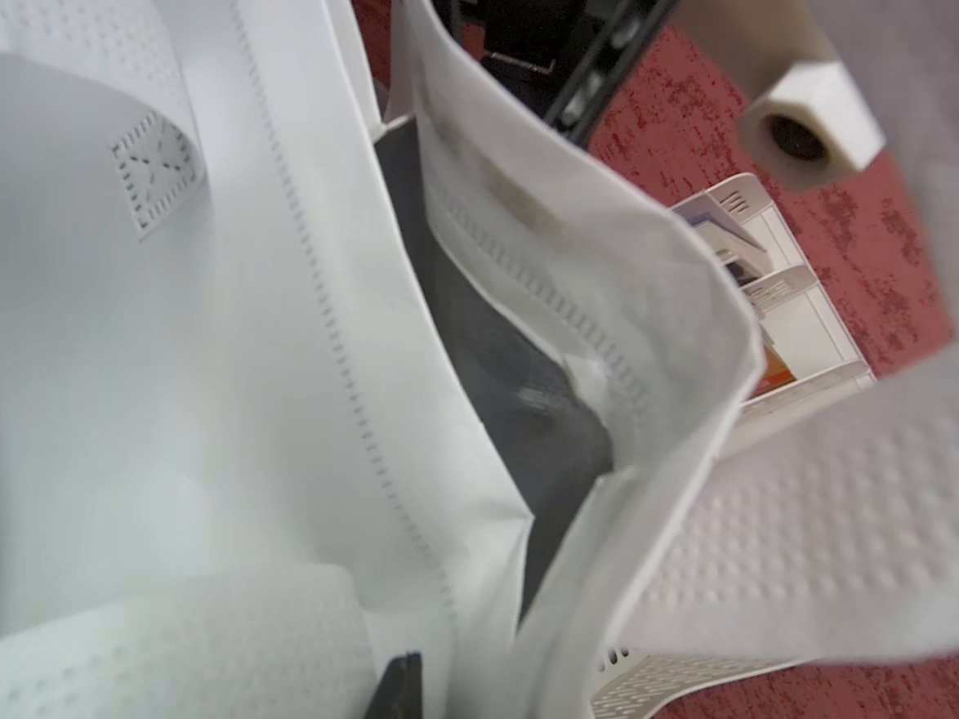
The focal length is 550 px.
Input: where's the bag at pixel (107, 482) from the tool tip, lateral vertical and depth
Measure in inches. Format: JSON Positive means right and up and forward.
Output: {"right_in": -2.9, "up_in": 0.7, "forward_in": 1.2}
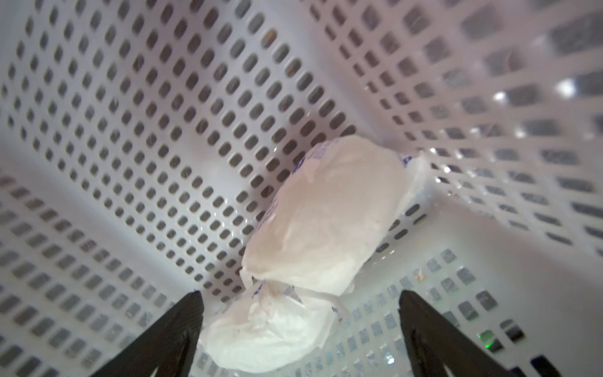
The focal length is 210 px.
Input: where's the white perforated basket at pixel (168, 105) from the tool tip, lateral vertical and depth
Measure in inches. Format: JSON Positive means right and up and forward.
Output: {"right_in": -3.3, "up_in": 2.8, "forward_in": 3.1}
